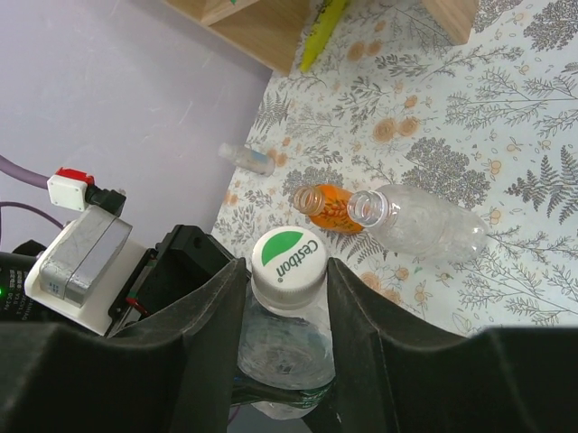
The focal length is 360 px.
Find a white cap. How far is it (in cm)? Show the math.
Position in the image: (290, 257)
Edges: (289, 226), (289, 309)
Apparent size = 309 - 226 = 83 px
Actual size ≈ 3.6 cm
Depth = focal length × actual size / apparent size = 360 × 3.6 / 83 = 15.6 cm
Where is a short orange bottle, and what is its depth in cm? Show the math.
Position in the image: (321, 202)
Edges: (325, 228), (335, 185)
Apparent size = √((335 - 325)² + (228 - 185)²) = 44 px
Actual size ≈ 6.2 cm
Depth = focal length × actual size / apparent size = 360 × 6.2 / 44 = 50.7 cm
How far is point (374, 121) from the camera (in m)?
0.563
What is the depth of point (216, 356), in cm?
8.8
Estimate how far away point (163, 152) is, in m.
0.772
